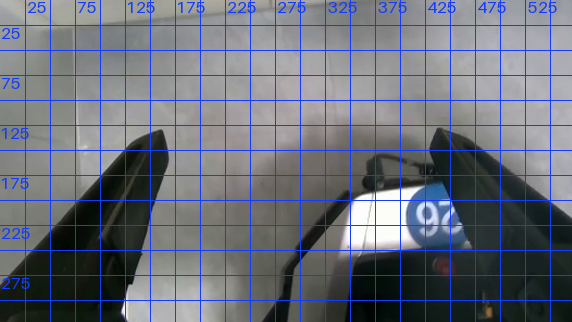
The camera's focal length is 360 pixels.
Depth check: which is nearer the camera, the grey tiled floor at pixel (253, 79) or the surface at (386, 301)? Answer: The surface at (386, 301)
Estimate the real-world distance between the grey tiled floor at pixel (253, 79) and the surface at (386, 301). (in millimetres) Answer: 510 mm
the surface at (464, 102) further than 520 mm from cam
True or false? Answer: True
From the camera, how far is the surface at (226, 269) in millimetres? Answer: 755 mm
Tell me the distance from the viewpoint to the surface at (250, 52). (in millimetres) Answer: 775 mm
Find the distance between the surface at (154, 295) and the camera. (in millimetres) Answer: 749 mm
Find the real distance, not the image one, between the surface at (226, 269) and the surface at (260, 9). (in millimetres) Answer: 571 mm
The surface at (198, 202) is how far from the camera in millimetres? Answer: 759 mm
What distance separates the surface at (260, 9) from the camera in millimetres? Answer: 775 mm
